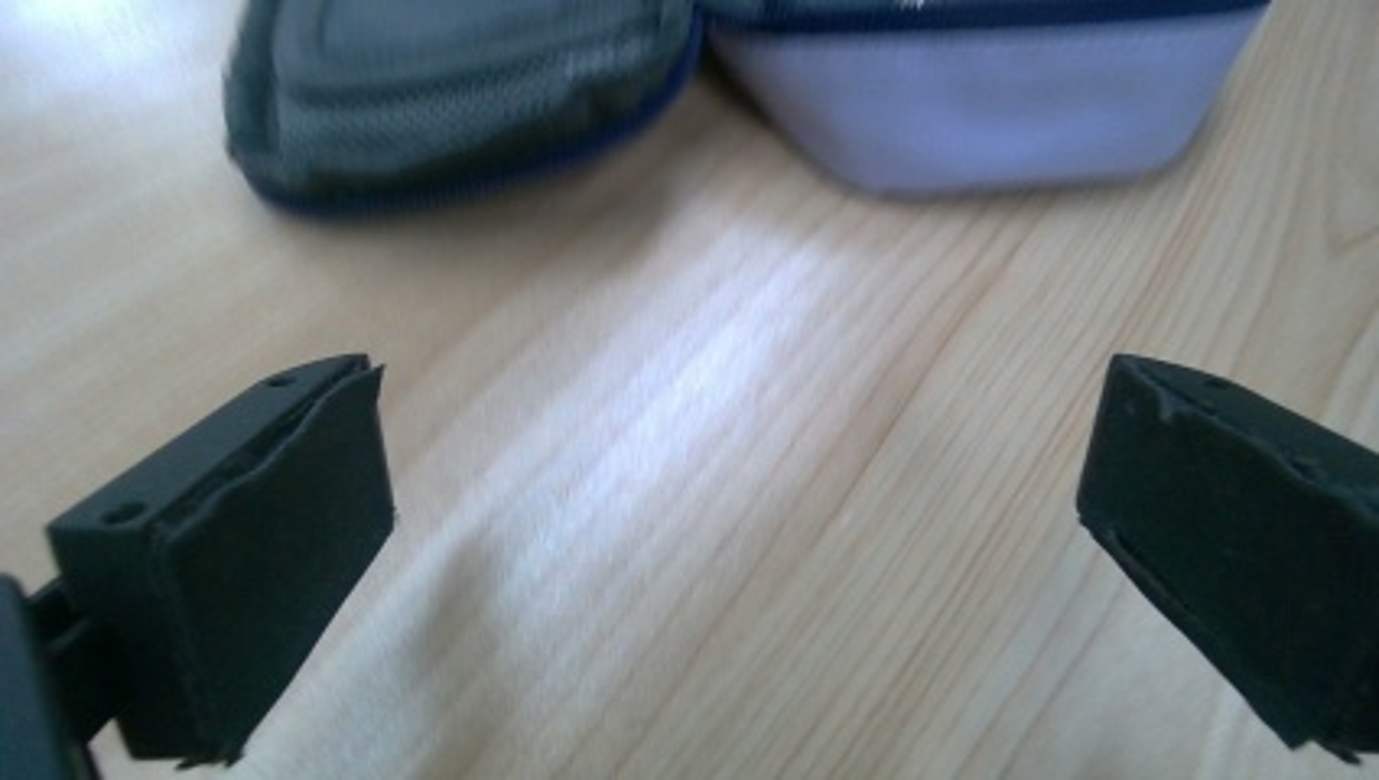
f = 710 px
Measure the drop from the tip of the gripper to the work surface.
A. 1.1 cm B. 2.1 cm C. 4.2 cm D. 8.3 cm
B
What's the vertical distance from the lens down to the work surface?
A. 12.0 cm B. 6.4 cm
A
